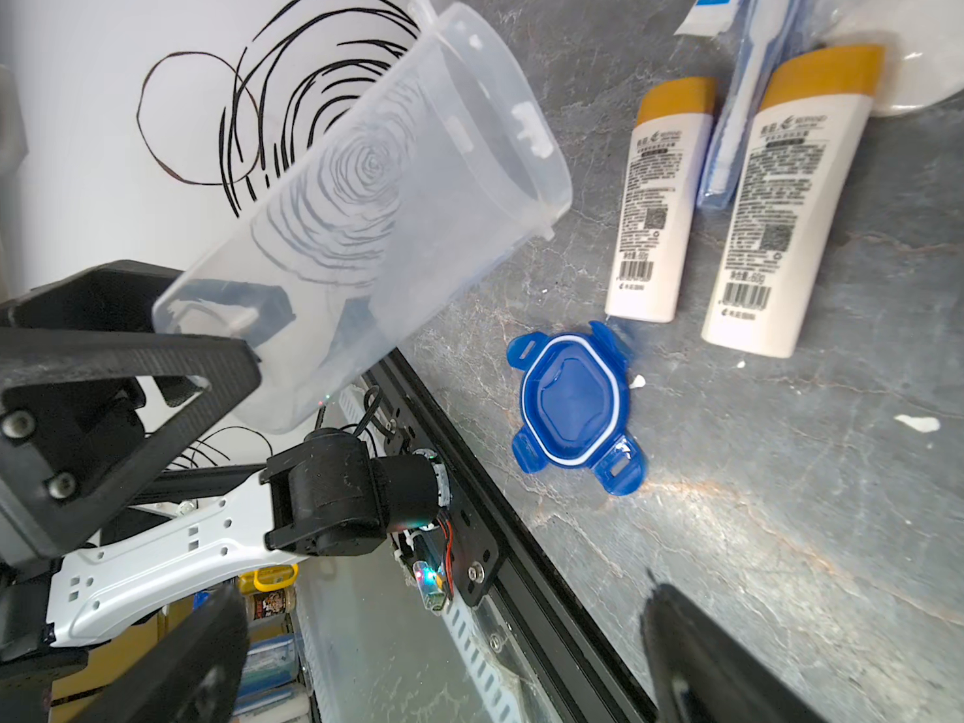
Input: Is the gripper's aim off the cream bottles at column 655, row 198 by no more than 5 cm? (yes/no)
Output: No
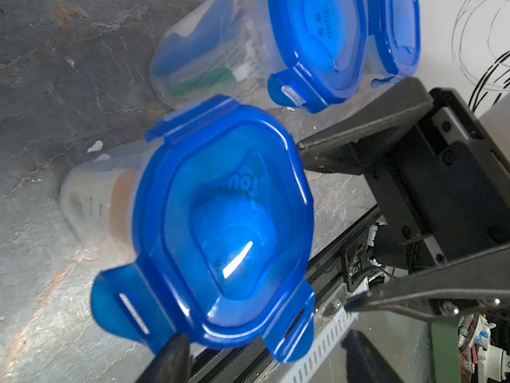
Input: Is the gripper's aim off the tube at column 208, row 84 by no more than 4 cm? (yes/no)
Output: No
